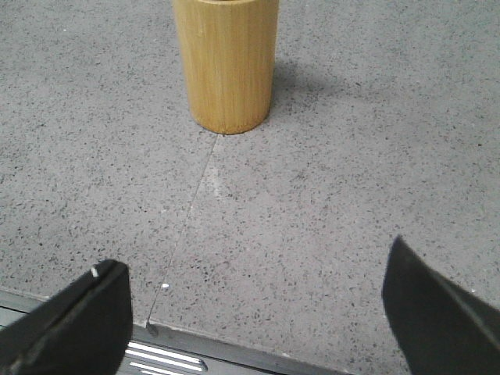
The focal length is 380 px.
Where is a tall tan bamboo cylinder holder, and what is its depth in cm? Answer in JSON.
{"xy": [226, 37], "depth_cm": 27.5}
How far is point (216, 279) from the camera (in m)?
0.282
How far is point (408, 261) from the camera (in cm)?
10.4
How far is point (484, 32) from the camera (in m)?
0.450
